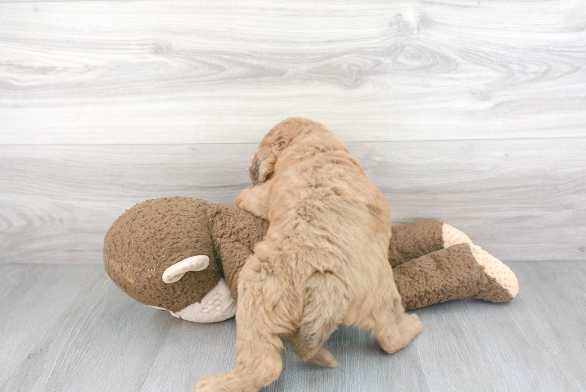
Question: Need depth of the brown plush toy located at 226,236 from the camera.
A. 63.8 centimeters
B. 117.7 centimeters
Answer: A

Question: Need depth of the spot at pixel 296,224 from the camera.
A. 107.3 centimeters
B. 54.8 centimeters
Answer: B

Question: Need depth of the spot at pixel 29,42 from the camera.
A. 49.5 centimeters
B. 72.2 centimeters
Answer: B

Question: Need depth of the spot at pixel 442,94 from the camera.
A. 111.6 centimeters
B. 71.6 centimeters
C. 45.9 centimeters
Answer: B

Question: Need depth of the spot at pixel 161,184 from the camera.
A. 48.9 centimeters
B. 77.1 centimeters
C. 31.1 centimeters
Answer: B

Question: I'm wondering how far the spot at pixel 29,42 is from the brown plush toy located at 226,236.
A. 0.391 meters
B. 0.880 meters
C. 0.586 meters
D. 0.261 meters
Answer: A

